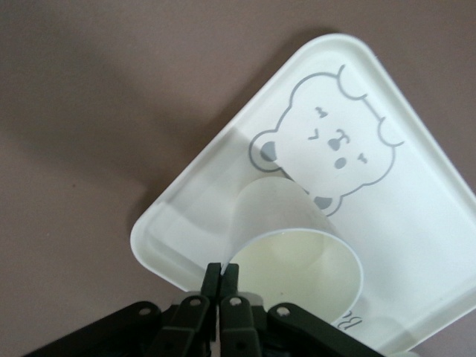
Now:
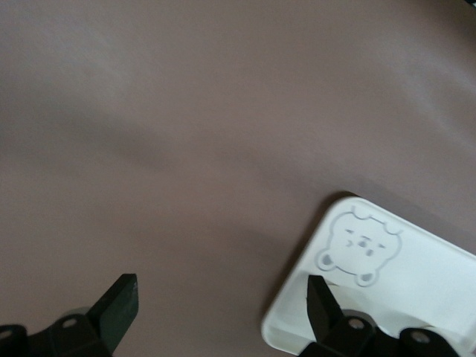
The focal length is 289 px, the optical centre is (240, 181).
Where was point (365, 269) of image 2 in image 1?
[324, 189]
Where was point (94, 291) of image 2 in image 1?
out of view
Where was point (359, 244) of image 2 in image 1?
[329, 141]
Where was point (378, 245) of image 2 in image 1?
[358, 154]
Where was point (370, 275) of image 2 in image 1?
[329, 201]
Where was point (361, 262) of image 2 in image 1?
[322, 175]
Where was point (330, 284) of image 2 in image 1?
[262, 193]
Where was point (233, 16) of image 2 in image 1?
out of view
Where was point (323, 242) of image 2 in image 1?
[273, 117]
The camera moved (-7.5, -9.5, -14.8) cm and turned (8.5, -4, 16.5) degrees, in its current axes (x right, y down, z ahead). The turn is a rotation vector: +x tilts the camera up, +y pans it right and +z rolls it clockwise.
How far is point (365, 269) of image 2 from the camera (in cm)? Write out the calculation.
Match in image 1: (324, 189)
Lens distortion: small
With the camera's turn undone = (324, 189) rotated by (-8.5, 4, -16.5) degrees = (352, 204)
Disparity in y = 204 - 269 = -65 px
Pixels from centre = 204 - 181 = 23 px
Depth = (focal length * move down - pixels from centre * move ahead) / disparity = (289 * (-9.5) - 23 * (-14.8)) / (-65) = (-2745.5 - (-340.4)) / (-65) = -2405.1 / (-65) = 37.0 cm
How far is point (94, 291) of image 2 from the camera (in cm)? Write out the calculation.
Match in image 1: out of view, so can't triangulate
Estimated depth ~ 33.2 cm
